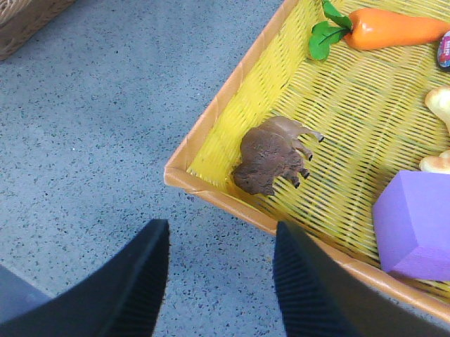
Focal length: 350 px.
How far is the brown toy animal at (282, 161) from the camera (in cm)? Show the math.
Real size ≈ 6.2 cm
Endpoints: (240, 144), (308, 172)
Size in pixels = sqrt((308 - 240)^2 + (172 - 144)^2) = 74 px
Distance = focal length * real size / size in pixels = 350 * 6.2 / 74 = 29.3 cm
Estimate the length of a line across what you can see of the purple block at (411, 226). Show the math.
Real size ≈ 7.8 cm
Endpoints: (411, 171), (411, 276)
Size in pixels = 276 - 171 = 105 px
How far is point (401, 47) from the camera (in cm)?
40.4
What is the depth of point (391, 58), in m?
0.40
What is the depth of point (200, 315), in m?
0.26
